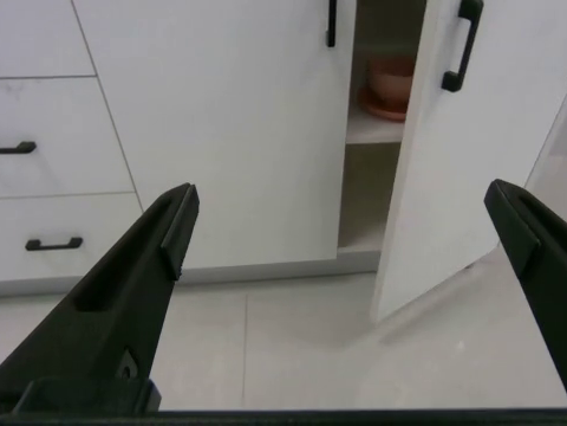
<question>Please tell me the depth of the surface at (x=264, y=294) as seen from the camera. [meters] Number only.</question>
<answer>0.924</answer>
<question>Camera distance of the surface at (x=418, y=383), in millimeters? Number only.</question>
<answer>741</answer>
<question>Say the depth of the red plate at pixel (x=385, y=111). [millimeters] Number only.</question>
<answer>756</answer>
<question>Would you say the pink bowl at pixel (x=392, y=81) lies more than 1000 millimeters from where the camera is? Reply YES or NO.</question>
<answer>NO</answer>
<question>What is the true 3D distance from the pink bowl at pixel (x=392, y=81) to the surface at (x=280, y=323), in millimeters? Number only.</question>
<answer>562</answer>
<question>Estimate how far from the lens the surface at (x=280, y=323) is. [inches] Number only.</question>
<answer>34.0</answer>
